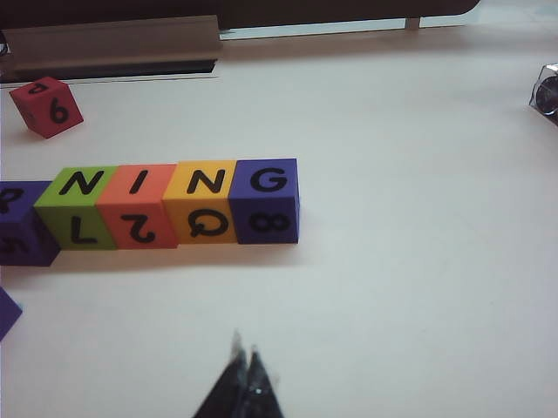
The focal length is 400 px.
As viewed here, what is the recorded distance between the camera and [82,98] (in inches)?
23.07

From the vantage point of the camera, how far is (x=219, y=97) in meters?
0.558

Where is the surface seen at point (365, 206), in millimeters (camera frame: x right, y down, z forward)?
(76, -1, 367)

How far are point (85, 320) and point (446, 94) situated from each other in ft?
1.581

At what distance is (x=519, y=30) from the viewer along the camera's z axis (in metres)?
0.667

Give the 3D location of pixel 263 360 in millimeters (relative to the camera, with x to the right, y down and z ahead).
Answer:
(-13, 101, 261)

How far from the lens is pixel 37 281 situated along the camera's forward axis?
1.068ft

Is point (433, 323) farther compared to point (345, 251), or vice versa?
point (345, 251)

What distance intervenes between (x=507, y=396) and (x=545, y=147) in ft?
0.954

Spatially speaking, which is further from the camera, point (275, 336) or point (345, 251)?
point (345, 251)

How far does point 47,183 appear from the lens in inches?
13.37

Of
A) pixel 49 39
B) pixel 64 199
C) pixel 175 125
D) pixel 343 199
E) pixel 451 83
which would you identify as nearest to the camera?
pixel 64 199

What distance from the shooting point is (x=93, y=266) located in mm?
334

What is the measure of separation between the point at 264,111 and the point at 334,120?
0.094m

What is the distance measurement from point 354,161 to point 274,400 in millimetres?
259

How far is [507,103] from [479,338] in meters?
0.347

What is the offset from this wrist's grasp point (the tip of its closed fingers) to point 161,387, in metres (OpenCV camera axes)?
(-0.069, 0.077, 0.157)

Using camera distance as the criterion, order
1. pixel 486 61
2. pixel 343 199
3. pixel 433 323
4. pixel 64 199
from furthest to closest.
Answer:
pixel 486 61 → pixel 343 199 → pixel 64 199 → pixel 433 323

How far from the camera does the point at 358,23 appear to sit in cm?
74.5

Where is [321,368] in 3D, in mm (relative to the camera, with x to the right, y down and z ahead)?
(24, 103, 254)

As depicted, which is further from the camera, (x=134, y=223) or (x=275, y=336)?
(x=134, y=223)

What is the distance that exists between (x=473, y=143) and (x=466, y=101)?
0.317 feet

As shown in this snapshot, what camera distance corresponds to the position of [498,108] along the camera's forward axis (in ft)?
1.583

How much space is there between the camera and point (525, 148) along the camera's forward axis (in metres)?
0.418

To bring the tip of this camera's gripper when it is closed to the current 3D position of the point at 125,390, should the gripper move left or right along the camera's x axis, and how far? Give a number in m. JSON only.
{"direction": "left", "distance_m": 0.091}

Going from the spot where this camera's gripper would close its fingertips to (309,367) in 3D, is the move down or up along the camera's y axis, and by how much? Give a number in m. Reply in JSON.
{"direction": "down", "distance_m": 0.065}

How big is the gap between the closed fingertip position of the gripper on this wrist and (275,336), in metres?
0.185
